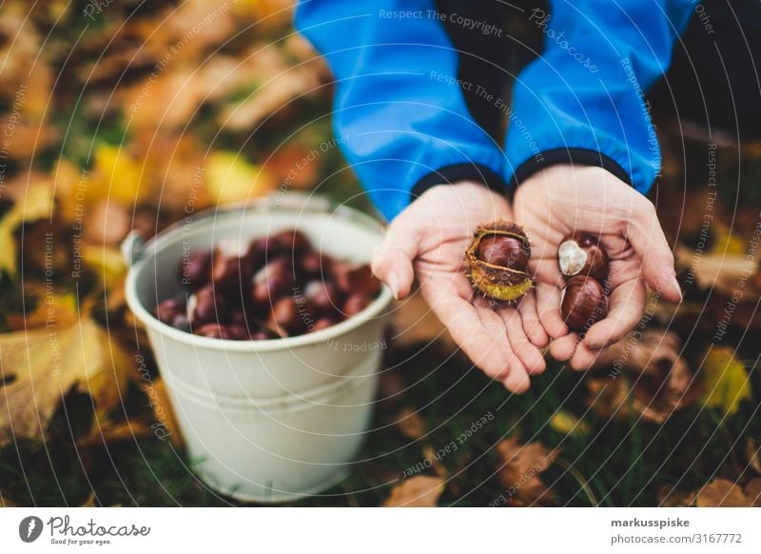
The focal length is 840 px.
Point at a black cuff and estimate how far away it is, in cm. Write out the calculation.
Location: (567, 159)
Edges: (518, 166), (616, 162)
Size in the image = √((616 - 518)² + (166 - 162)²) = 98 px
Physical size ≈ 6.8 cm
Depth = focal length × physical size / size in the image = 840 × 6.8 / 98 = 58.3 cm
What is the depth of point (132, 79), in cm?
80.7
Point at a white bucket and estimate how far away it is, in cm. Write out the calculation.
Location: (264, 383)
Edges: (236, 208), (290, 500)
Size in the image = √((290 - 236)² + (500 - 208)²) = 297 px
Physical size ≈ 21.4 cm
Depth = focal length × physical size / size in the image = 840 × 21.4 / 297 = 60.5 cm
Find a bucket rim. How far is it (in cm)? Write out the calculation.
Location: (263, 344)
Edges: (126, 302), (387, 286)
Size in the image = √((387 - 126)² + (302 - 286)²) = 261 px
Physical size ≈ 17.6 cm
Depth = focal length × physical size / size in the image = 840 × 17.6 / 261 = 56.6 cm
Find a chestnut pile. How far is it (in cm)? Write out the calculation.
Location: (265, 290)
Edges: (155, 307), (378, 281)
Size in the image = √((378 - 155)² + (307 - 281)²) = 225 px
Physical size ≈ 16.5 cm
Depth = focal length × physical size / size in the image = 840 × 16.5 / 225 = 61.6 cm
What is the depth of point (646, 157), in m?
0.58
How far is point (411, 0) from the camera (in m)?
0.63
